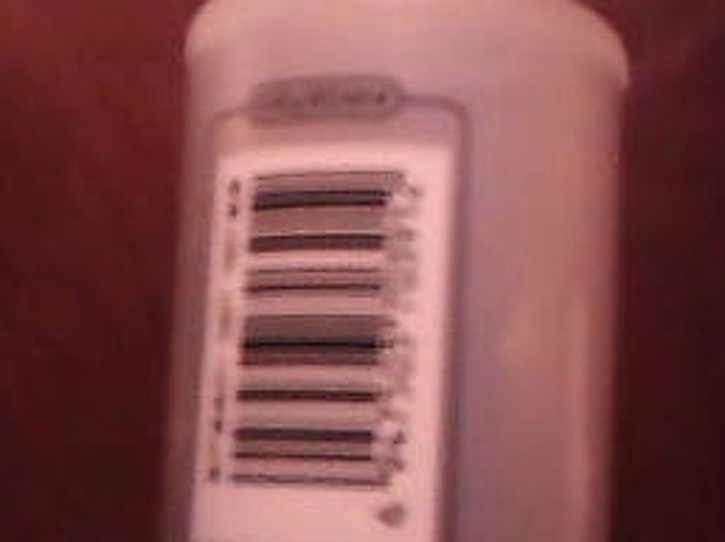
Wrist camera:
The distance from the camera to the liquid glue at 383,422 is 0.093m.
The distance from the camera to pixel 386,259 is 0.095m.
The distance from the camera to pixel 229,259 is 0.098m.
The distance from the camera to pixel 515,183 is 0.100m.
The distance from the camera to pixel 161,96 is 0.178m.
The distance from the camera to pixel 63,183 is 0.177m.
